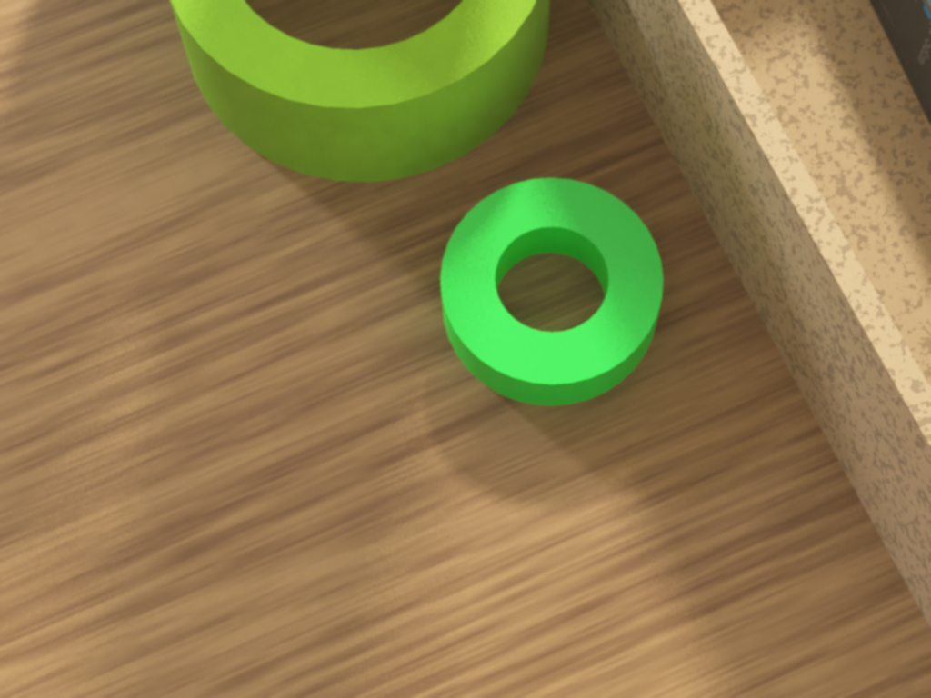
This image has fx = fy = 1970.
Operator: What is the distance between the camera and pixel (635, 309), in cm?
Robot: 55 cm
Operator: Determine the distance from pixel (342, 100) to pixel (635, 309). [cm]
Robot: 10 cm
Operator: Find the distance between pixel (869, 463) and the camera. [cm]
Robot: 52 cm
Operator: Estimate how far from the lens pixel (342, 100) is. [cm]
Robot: 54 cm
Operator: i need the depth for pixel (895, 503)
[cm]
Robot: 52 cm
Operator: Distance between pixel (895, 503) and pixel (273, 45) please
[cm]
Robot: 21 cm
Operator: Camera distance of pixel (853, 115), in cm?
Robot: 58 cm
